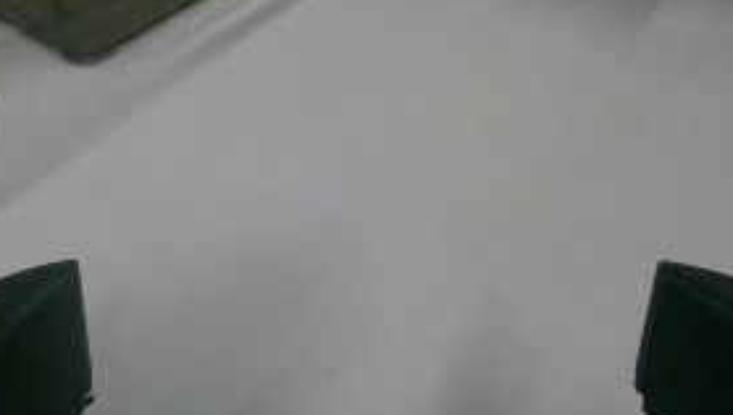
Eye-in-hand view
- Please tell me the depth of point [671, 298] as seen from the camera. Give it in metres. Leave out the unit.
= 0.083
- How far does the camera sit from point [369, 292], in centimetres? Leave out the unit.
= 15.5
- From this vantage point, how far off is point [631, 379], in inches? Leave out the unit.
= 6.0
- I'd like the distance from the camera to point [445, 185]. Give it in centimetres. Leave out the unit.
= 19.0
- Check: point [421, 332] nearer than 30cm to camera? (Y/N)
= Y
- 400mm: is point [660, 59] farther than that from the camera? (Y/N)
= N
